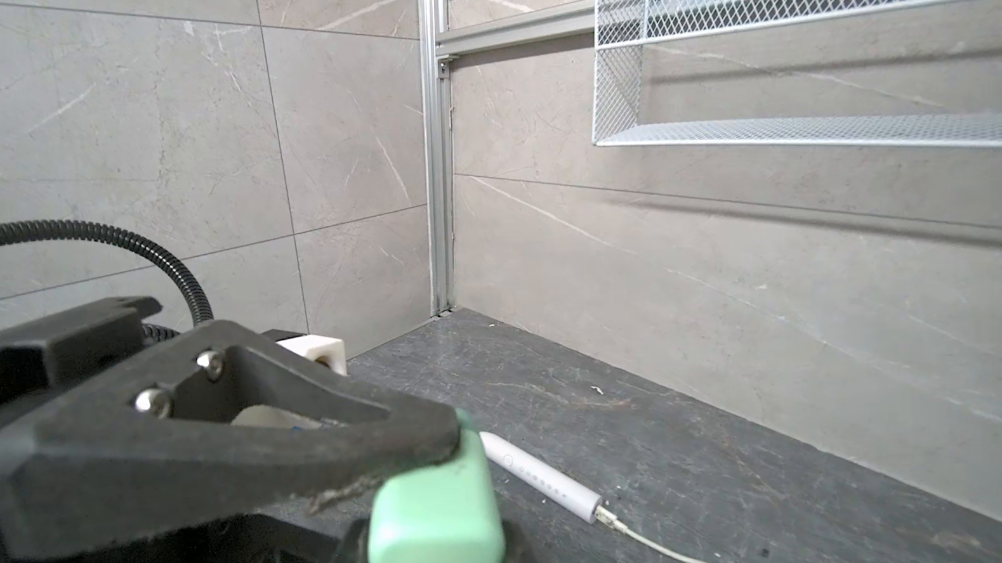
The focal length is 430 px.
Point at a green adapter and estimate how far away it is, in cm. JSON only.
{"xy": [433, 525], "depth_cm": 7.8}
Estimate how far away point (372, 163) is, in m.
0.69
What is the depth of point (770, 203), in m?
0.44
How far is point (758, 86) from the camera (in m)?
0.42
